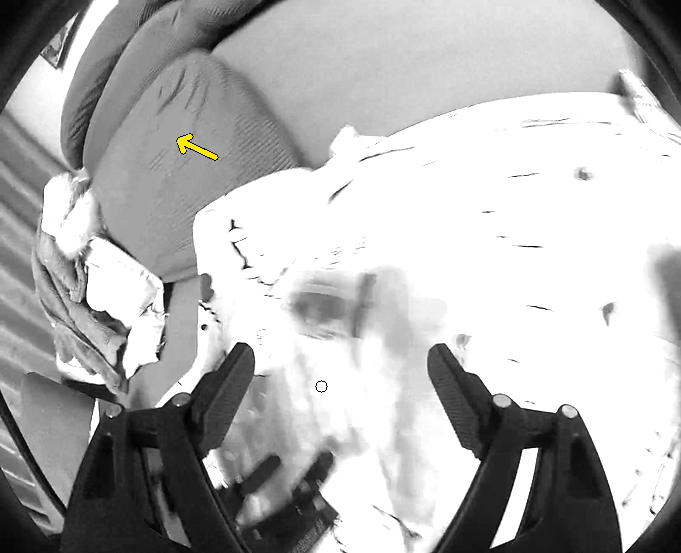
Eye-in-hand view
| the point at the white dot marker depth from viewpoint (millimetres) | 238 |
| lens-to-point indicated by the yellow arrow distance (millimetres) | 268 |
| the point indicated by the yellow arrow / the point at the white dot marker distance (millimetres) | 357 |
